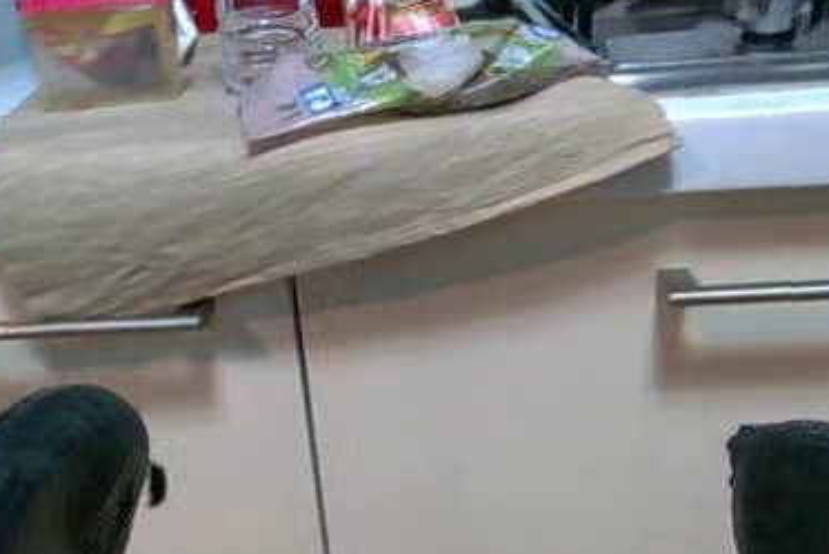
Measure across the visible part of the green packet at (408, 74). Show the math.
Real size ≈ 16.5 cm
Opposite edges: (240, 108), (576, 42)
Size in pixels = sqrt((576 - 240)^2 + (108 - 42)^2) = 342 px
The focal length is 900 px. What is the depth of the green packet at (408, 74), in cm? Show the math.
Depth = focal length * real size / size in pixels = 900 * 16.5 / 342 = 43.4 cm
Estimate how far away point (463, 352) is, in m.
0.45
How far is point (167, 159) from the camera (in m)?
0.41
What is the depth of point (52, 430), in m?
0.08
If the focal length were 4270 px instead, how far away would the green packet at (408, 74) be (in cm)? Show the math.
Depth = focal length * real size / size in pixels = 4270 * 16.5 / 342 = 206.0 cm
